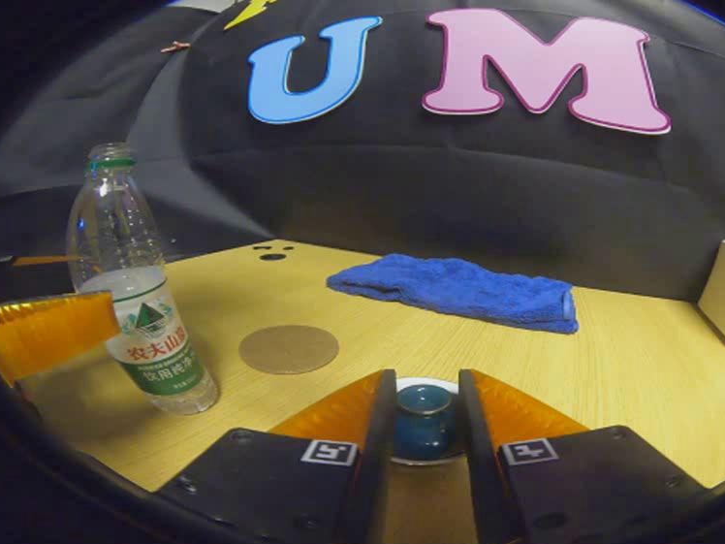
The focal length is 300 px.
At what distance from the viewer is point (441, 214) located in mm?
459

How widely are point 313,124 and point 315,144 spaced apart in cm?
5.0

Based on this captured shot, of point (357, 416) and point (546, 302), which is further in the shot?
point (546, 302)

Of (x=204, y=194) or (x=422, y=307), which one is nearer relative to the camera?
(x=422, y=307)

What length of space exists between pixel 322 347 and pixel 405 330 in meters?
0.091

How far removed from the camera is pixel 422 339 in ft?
0.925

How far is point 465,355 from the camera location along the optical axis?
0.817 ft

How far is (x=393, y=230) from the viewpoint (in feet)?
1.712

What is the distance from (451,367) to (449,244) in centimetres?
29.2

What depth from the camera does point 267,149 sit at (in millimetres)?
599

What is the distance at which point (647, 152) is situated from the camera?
0.219 m

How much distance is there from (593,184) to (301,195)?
1.790 feet

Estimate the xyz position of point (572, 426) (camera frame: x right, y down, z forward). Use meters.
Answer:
(0.068, 0.061, 0.066)

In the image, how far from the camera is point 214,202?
25.32 inches

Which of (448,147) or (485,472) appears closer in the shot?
(485,472)

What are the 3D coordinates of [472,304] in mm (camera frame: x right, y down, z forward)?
(132, 44, 336)

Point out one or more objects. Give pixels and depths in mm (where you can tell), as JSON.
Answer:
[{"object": "teacup", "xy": [425, 418], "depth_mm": 106}, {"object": "bottle", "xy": [138, 295]}]

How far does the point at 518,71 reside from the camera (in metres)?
0.275
